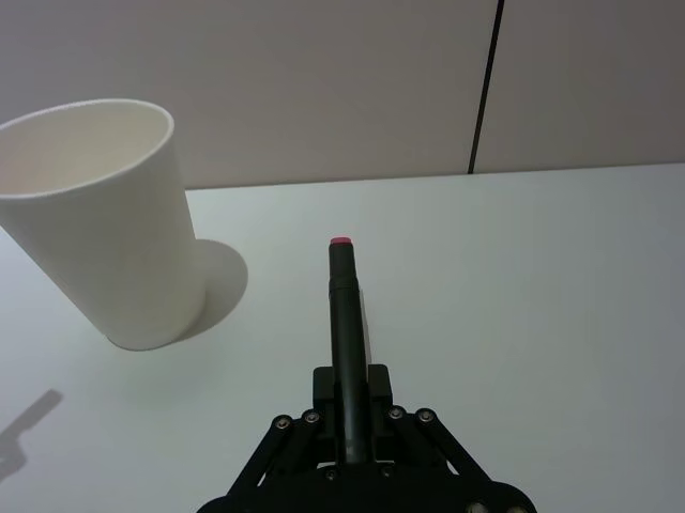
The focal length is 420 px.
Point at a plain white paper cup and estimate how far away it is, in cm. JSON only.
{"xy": [93, 203], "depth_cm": 16.6}
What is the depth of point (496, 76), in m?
0.306
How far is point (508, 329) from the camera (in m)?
0.249
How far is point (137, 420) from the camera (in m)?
0.217
